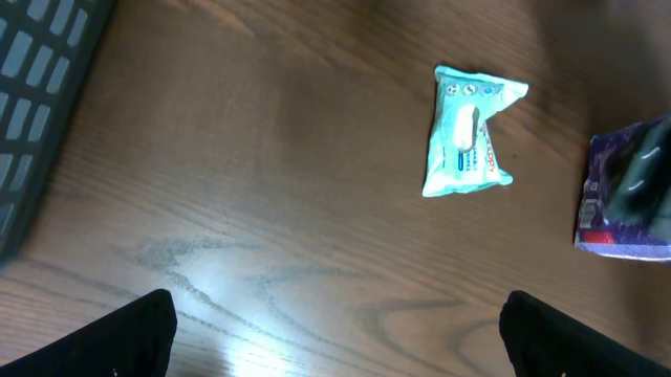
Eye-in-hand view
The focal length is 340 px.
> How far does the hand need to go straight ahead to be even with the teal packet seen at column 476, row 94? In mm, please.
approximately 274mm
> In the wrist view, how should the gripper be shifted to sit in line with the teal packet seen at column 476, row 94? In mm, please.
right 138mm; up 8mm
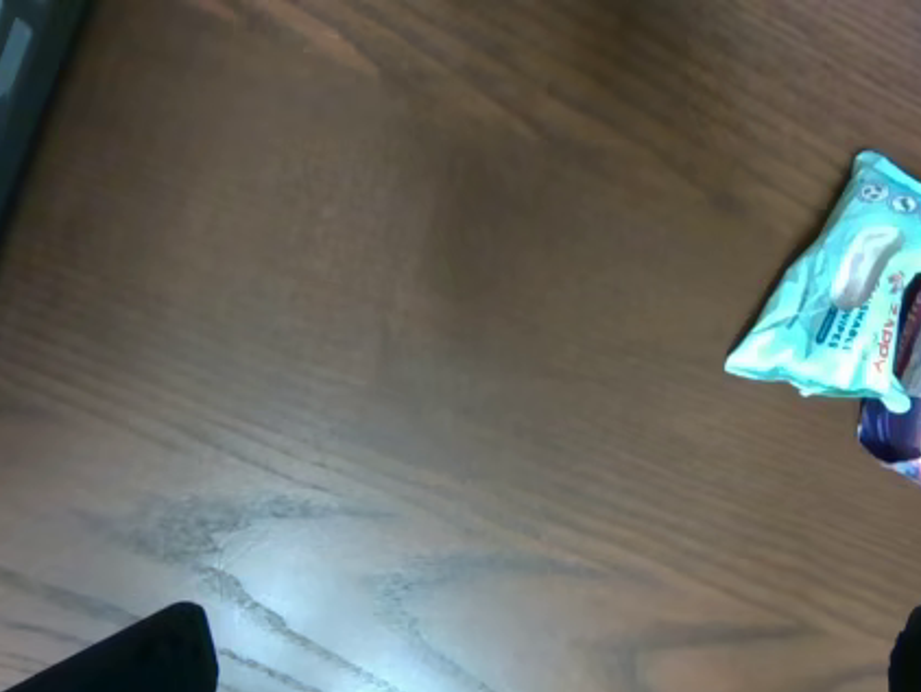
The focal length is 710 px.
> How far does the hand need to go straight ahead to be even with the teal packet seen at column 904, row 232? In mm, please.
approximately 247mm
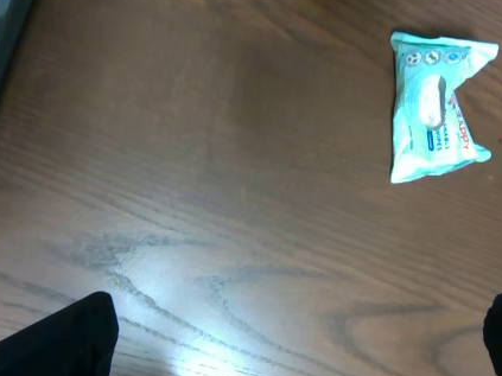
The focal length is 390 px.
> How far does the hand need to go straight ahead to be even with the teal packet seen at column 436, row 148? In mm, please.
approximately 242mm
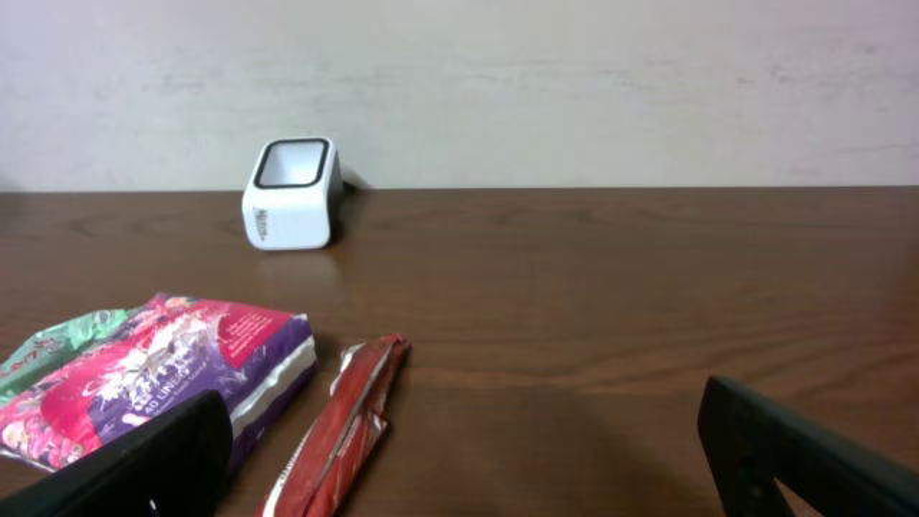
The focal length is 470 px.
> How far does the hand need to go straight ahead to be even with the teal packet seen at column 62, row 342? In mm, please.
approximately 179mm
